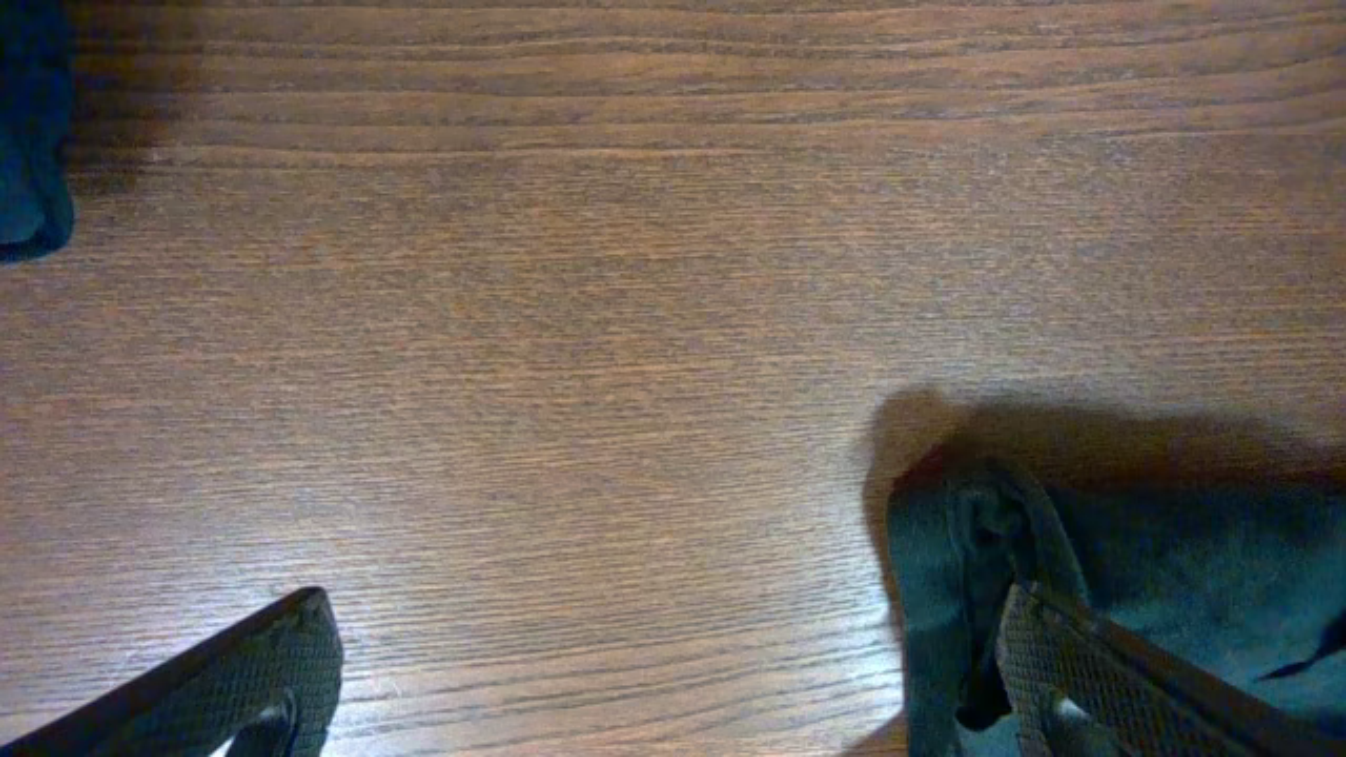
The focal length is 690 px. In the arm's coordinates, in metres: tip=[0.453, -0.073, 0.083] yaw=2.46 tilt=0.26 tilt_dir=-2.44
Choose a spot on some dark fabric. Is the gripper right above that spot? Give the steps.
Dark fabric: at (1208, 566)
Going straight down, the gripper lands at: (656, 438)
Offset right in the image ≈ 0.154 m
Offset up in the image ≈ -0.035 m
Image right, in the arm's axes = (cos(yaw), sin(yaw)) = (cos(2.46), sin(2.46)) = (-0.777, 0.630)
Image up, in the arm's axes = (-sin(yaw), cos(yaw)) = (-0.630, -0.777)
Move = offset right × image right + offset up × image up = 0.154 × (-0.777, 0.630) + (-0.035) × (-0.630, -0.777) = (-0.098, 0.124) m
New position = tip + move = (0.453, -0.073) + (-0.098, 0.124) = (0.355, 0.051) m
Length of the move = √((-0.098)² + 0.124²) = 0.158 m
Lined up (within 0.02 m)? 0.158 ≥ 0.02, so no
